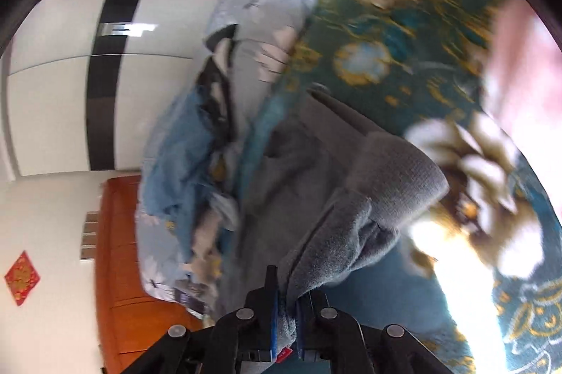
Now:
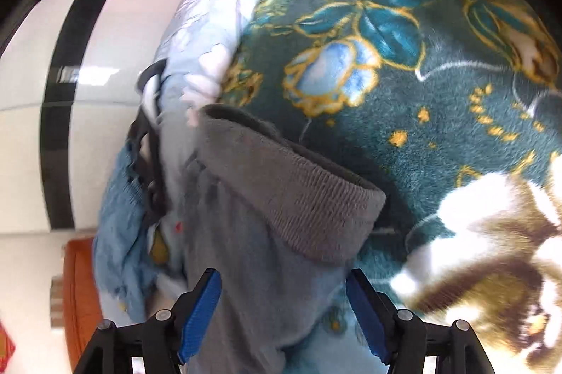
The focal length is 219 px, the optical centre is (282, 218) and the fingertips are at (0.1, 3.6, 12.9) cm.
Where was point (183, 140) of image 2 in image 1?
[256, 90]
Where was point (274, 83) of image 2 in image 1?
[329, 61]
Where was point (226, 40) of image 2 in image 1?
[293, 23]
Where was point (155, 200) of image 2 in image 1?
[225, 131]
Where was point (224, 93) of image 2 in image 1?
[291, 61]
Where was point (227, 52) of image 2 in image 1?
[295, 32]
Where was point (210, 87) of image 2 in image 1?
[280, 55]
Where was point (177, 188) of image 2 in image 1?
[246, 125]
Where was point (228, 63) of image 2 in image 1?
[295, 40]
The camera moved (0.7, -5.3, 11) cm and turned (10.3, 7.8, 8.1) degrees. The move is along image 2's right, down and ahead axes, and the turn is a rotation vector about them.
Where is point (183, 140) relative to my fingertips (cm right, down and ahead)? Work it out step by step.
Same point in image 1: (256, 90)
Lens distortion: too large to triangulate
Depth by eye: about 27.4 cm
Right of the camera: about -14.1 cm
Down from the camera: about -11.0 cm
Offset = (right, down, depth) - fingertips = (-14.1, -11.0, 27.4) - (0.1, 3.6, 12.9) = (-14.2, -14.6, 14.5) cm
Between the fingers? no
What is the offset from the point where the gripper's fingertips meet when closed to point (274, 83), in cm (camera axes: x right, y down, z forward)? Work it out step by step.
Same point in image 1: (329, 61)
Lens distortion: too large to triangulate
Depth by eye: about 17.0 cm
Right of the camera: about -0.8 cm
Down from the camera: about -12.1 cm
Offset = (right, down, depth) - fingertips = (-0.8, -12.1, 17.0) - (0.1, 3.6, 12.9) = (-0.9, -15.7, 4.1) cm
Between the fingers? no
